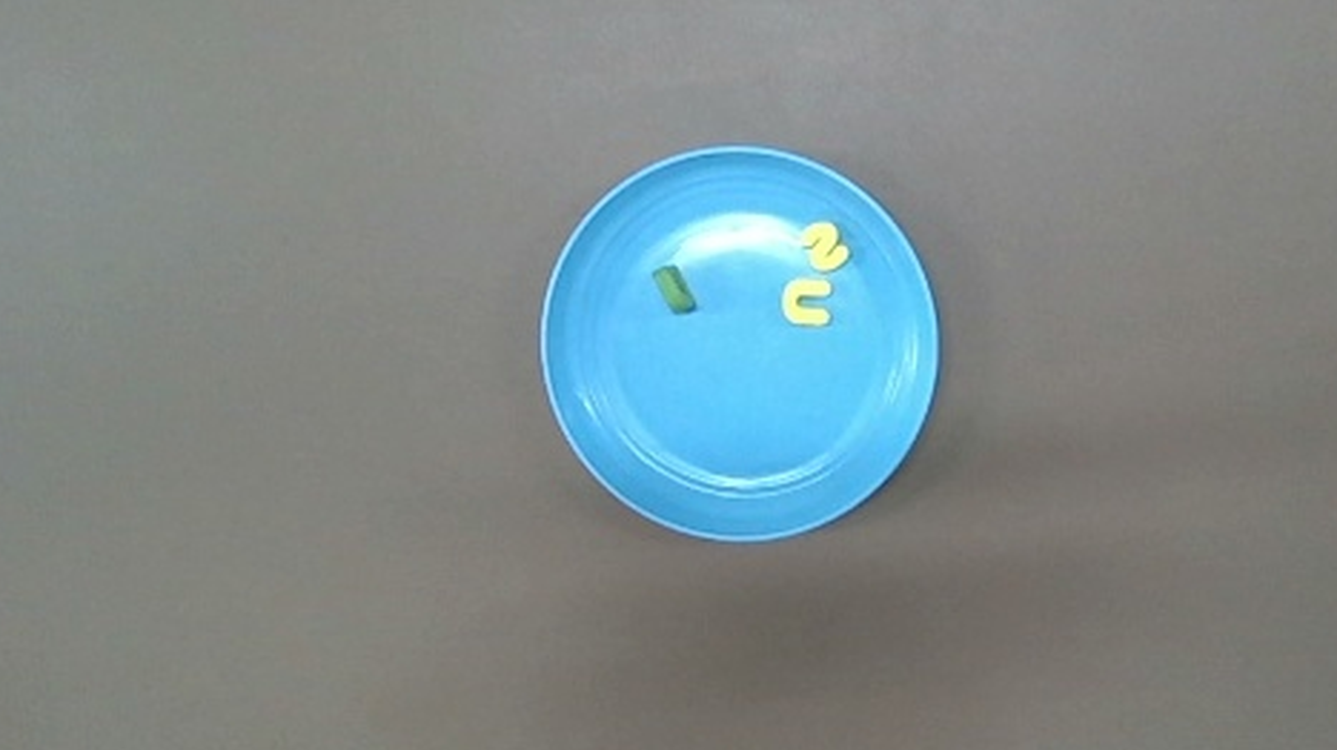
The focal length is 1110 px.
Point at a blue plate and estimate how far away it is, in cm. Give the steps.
Pixel: (745, 416)
Opposite edges: (542, 343), (937, 343)
Size in the image = 937 - 542 = 395 px
True size ≈ 19.6 cm
Depth = focal length · true size / size in the image = 1110 · 19.6 / 395 = 55.1 cm
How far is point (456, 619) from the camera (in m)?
0.600
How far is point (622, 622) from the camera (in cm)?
59.7
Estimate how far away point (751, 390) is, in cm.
57.0
